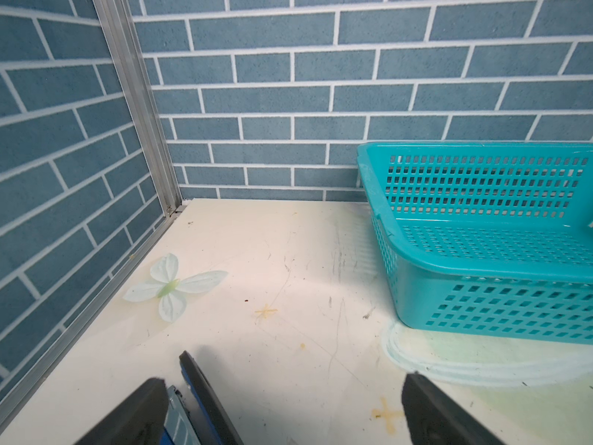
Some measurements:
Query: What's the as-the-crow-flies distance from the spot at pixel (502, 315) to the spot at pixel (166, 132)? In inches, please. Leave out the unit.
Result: 21.0
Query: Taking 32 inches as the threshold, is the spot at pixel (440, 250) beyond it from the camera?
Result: no
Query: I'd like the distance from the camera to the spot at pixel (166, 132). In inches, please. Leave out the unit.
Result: 18.1
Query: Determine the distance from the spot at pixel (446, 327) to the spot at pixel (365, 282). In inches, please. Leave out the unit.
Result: 3.5
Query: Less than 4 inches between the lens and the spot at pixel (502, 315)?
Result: no
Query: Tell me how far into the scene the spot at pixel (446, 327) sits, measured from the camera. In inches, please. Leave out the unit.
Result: 9.1
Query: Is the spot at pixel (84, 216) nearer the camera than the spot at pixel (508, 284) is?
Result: no
